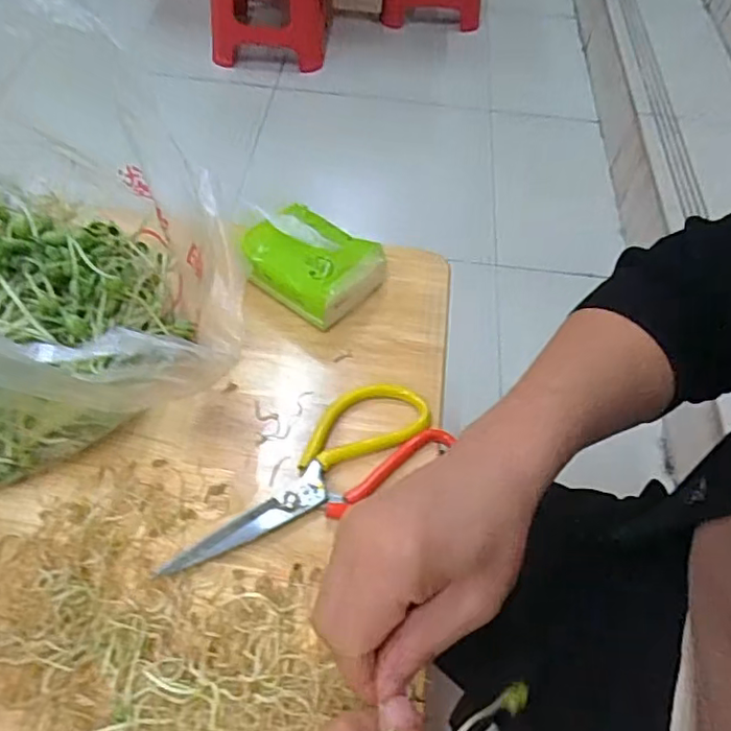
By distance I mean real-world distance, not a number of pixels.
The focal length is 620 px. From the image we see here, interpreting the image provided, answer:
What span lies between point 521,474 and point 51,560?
0.975 ft

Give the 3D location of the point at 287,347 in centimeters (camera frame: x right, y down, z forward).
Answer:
(-6.5, -1.5, 51.8)

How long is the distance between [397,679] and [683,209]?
1481 millimetres

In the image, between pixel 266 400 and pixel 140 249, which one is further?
pixel 140 249

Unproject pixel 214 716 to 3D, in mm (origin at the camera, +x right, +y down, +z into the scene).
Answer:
(-84, 197, 347)

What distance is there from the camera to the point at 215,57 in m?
1.835

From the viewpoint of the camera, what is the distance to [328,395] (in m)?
0.490

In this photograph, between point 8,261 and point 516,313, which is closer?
point 8,261

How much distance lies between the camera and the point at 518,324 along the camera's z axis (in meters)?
1.363

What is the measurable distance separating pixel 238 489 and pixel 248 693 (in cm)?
13.3

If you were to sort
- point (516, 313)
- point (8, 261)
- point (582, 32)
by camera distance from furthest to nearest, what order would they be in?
point (582, 32)
point (516, 313)
point (8, 261)

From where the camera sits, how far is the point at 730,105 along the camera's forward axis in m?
1.357

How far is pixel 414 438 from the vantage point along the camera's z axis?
1.510 feet

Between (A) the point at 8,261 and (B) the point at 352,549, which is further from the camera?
(A) the point at 8,261

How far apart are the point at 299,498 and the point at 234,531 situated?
0.157ft

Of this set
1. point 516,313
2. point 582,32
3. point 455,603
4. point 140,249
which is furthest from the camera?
point 582,32

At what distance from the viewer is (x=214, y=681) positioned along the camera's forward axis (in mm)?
355

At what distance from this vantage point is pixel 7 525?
0.412m

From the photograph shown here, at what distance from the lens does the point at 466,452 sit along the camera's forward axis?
31.5 centimetres

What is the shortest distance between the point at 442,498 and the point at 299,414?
0.679 feet

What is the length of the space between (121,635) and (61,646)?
0.033 meters

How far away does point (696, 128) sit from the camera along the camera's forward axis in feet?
4.533

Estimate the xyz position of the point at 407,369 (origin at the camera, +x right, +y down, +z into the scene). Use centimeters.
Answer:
(3.5, 0.3, 50.9)
